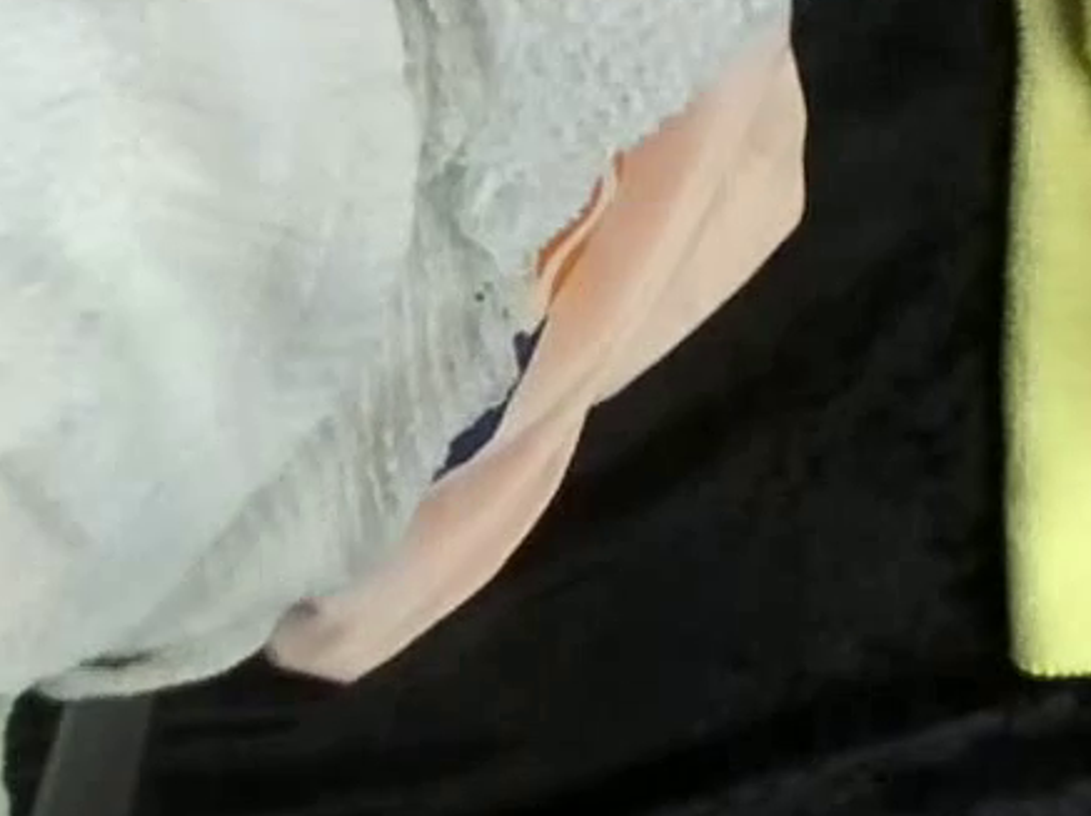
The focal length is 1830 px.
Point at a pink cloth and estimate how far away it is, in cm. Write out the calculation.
Position in the image: (692, 210)
Opposite edges: (295, 670), (798, 85)
Apparent size = sqrt((798 - 295)^2 + (670 - 85)^2) = 772 px
True size ≈ 15.4 cm
Depth = focal length * true size / apparent size = 1830 * 15.4 / 772 = 36.5 cm
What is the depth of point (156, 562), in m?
0.271
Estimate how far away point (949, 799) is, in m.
0.422
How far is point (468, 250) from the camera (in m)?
0.275
